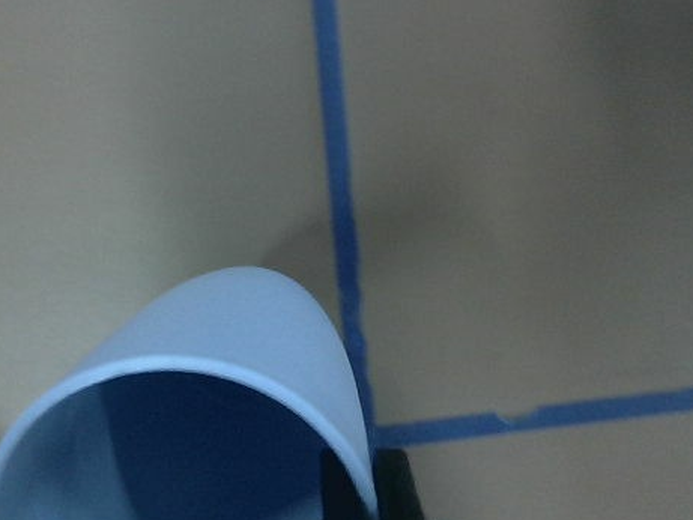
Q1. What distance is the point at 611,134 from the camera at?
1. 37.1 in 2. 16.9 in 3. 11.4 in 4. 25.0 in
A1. 3.

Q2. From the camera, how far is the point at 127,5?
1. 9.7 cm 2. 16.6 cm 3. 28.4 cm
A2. 3.

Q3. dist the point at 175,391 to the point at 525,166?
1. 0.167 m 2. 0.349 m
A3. 1.

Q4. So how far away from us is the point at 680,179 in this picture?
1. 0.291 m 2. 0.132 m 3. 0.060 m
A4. 1.

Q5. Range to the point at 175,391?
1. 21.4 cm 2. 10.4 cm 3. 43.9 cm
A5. 1.

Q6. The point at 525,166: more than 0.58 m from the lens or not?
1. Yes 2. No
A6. 2.

